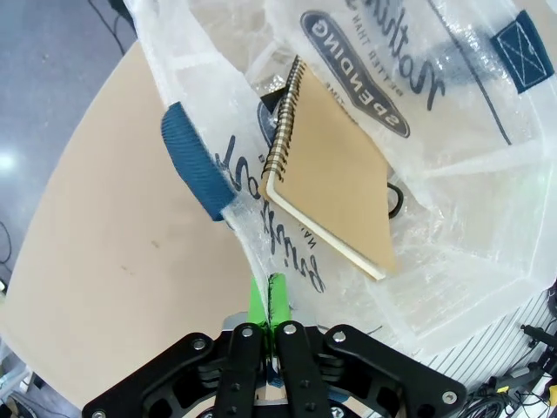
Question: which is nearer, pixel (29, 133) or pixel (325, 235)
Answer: Pixel (325, 235)

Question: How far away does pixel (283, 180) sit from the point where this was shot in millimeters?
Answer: 199mm

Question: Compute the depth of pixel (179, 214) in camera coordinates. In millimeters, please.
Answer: 388mm

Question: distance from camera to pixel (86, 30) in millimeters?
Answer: 1157mm

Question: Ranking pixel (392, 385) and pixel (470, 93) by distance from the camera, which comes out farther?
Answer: Pixel (470, 93)

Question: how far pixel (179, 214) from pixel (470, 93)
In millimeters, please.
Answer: 346mm

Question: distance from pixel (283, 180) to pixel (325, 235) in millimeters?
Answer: 48mm

